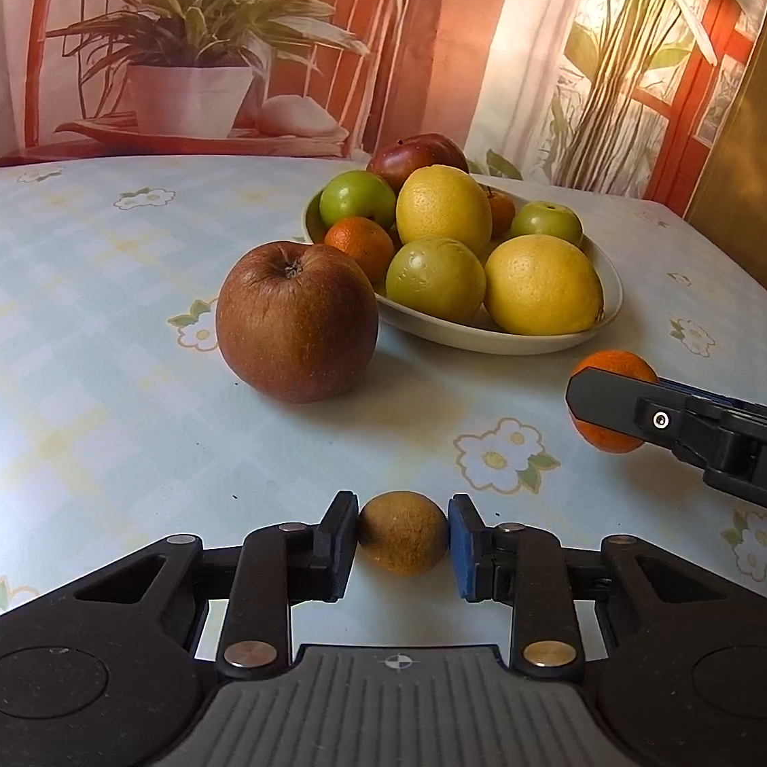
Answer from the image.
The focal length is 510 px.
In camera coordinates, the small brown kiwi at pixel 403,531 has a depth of 14 cm.
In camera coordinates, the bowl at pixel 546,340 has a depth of 23 cm.
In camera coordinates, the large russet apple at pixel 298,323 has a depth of 17 cm.
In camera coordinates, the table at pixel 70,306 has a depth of 22 cm.
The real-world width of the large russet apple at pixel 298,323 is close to 6 cm.
